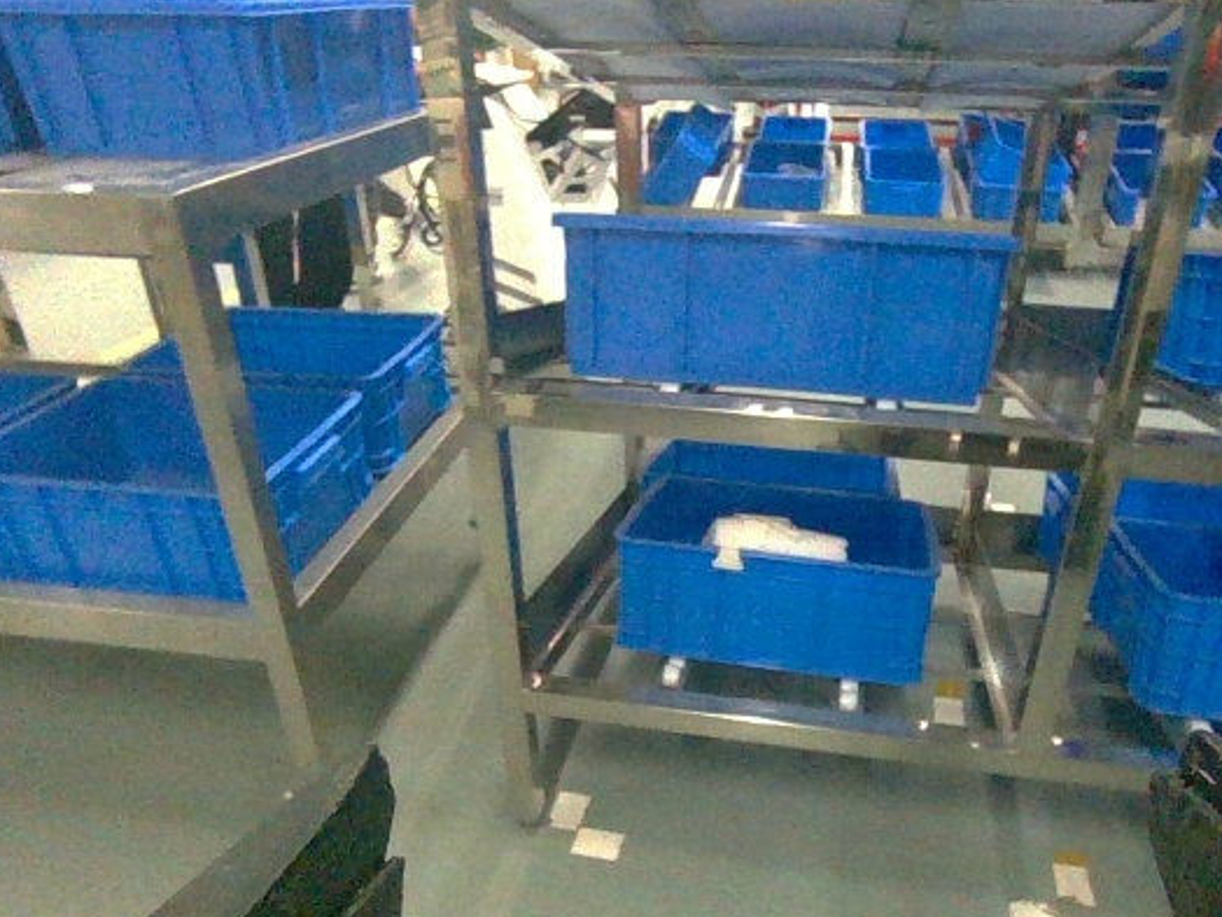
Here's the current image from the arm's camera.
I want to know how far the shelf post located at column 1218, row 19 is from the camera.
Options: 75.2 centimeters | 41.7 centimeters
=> 75.2 centimeters
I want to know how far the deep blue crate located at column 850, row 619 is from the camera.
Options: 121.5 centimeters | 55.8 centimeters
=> 121.5 centimeters
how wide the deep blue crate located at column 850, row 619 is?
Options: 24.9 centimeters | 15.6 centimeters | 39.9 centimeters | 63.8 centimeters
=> 39.9 centimeters
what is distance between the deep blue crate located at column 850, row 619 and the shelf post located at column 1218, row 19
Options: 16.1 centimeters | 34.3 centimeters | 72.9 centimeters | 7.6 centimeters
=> 72.9 centimeters
